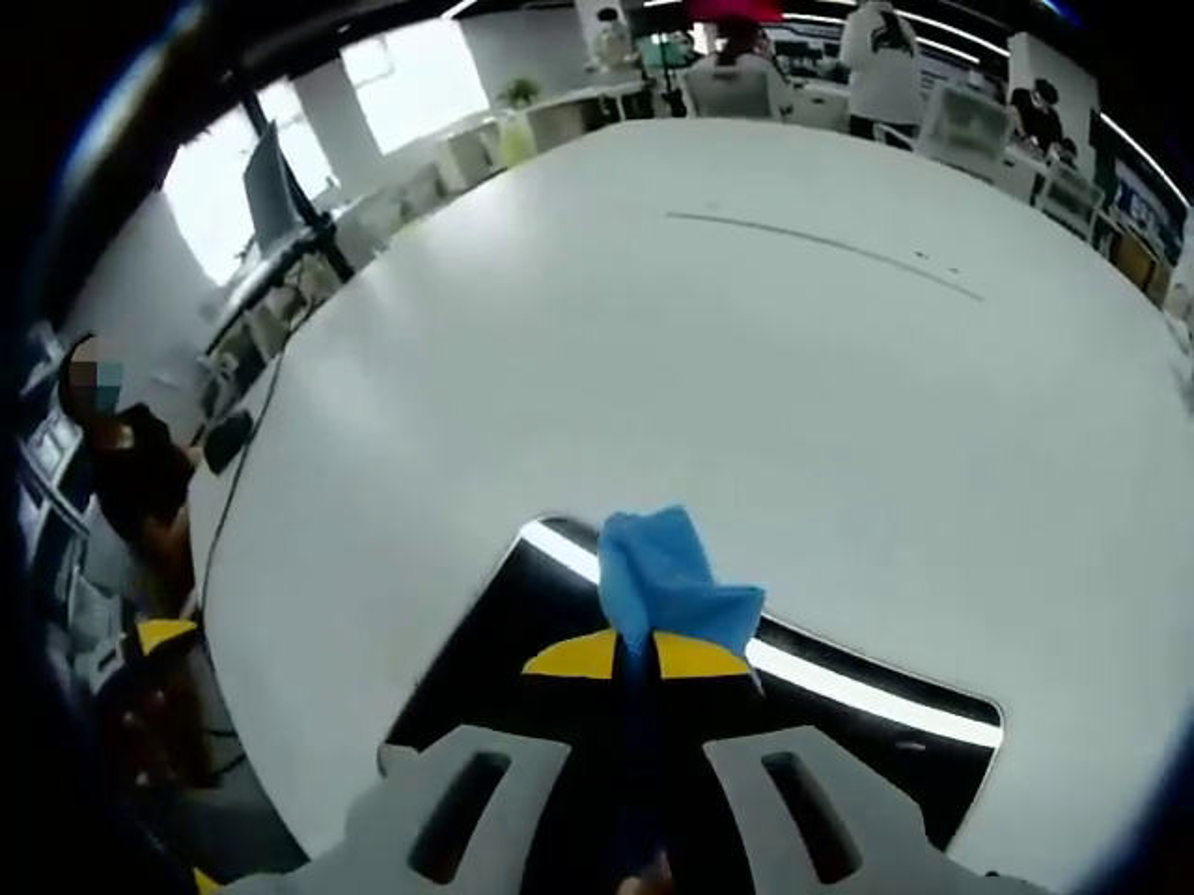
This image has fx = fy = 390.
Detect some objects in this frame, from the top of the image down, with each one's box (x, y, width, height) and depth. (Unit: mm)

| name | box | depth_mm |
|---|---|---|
| white office chair | [437, 121, 61, 73] | 3272 |
| white office chair | [405, 164, 41, 56] | 3544 |

